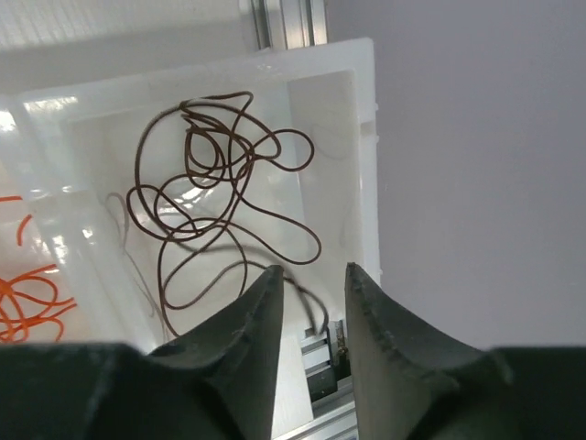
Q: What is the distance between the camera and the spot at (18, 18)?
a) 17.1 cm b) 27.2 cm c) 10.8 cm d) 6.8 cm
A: a
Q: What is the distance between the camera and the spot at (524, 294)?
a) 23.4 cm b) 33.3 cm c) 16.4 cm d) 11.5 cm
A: c
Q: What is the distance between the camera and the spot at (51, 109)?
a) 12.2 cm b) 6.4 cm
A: a
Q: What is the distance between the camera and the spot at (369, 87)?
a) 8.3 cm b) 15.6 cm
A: b
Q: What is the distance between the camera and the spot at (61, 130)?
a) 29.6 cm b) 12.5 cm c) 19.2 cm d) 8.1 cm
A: b
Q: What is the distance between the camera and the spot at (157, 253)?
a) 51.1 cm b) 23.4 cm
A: b
